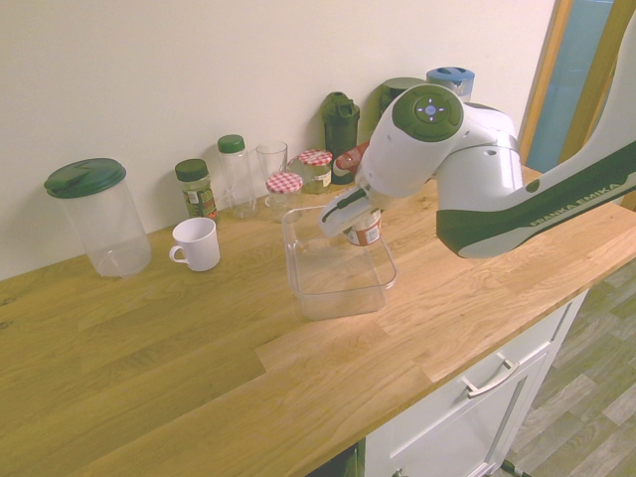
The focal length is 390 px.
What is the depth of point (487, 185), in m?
0.415
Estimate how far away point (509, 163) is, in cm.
42.5
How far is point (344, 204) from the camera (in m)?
0.530
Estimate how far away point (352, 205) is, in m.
0.548
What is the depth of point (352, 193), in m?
0.553
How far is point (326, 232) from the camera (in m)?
0.583
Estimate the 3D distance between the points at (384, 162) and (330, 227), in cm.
15.1
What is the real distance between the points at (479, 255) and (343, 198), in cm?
19.9
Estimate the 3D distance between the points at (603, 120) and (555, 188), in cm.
6.3
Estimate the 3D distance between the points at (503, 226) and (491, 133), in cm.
10.7
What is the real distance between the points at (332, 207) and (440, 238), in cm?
15.9
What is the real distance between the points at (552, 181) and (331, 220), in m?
0.280
